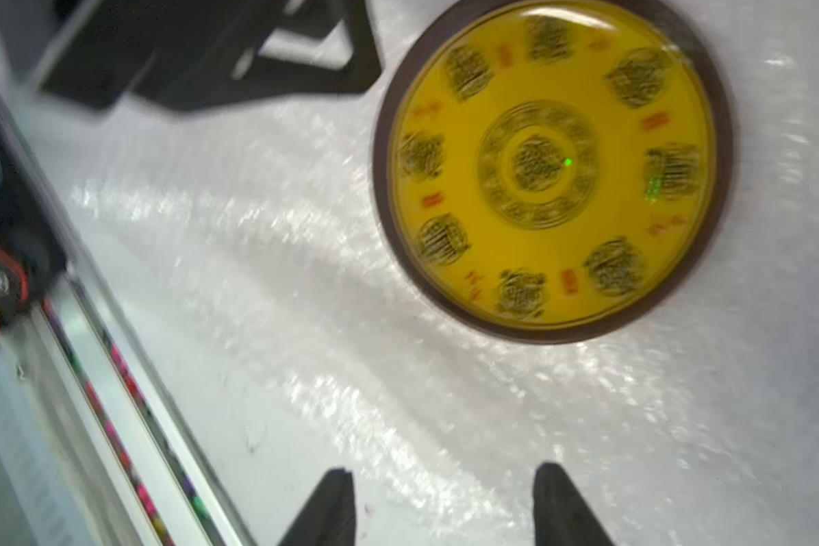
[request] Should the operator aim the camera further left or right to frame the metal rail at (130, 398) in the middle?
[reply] left
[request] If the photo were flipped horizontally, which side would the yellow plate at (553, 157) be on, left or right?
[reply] left
